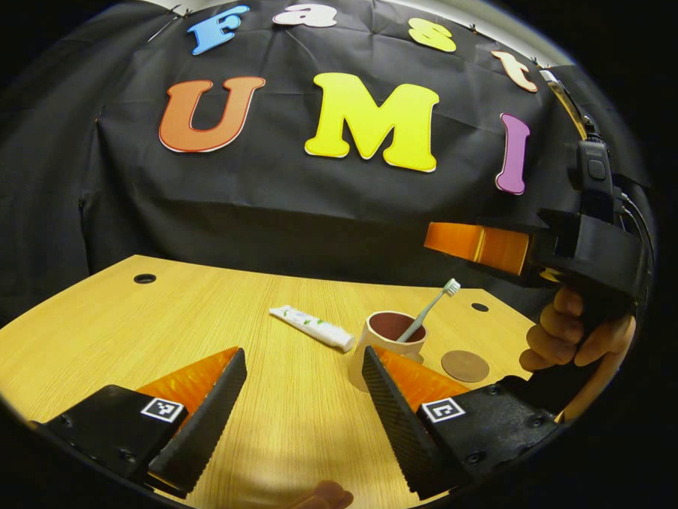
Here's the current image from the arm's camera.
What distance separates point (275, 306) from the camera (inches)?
16.3 inches

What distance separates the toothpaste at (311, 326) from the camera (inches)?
13.5 inches

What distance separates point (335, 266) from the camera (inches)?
24.1 inches

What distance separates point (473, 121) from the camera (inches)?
20.1 inches

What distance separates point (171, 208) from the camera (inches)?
19.5 inches

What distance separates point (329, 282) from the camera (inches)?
23.0 inches

